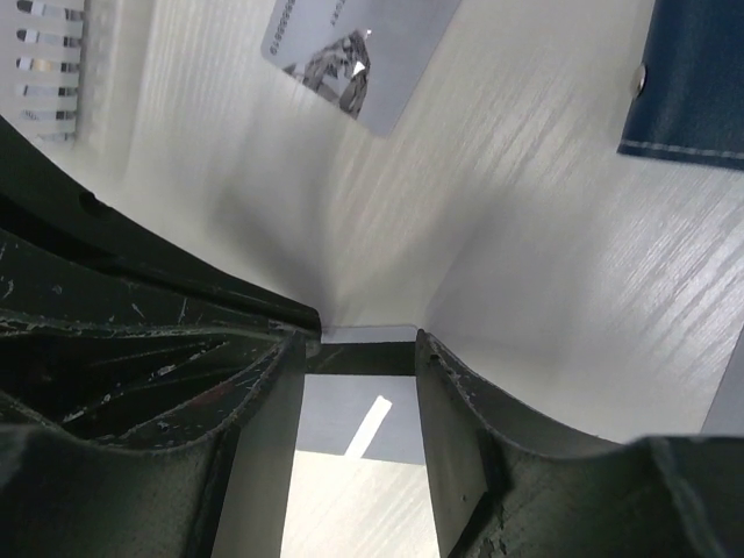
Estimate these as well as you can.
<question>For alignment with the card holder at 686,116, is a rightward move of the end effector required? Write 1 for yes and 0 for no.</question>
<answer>1</answer>
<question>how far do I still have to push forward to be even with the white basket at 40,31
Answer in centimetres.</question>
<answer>9.2 centimetres</answer>
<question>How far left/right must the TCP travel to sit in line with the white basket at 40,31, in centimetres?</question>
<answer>left by 11.4 centimetres</answer>
